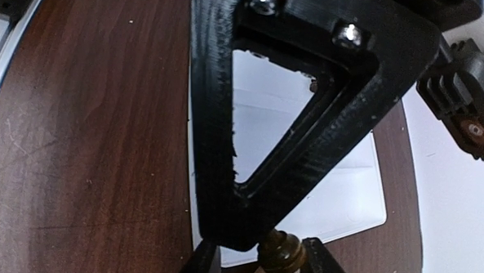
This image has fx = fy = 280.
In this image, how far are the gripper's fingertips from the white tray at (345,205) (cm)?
30.3
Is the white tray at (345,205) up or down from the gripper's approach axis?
down
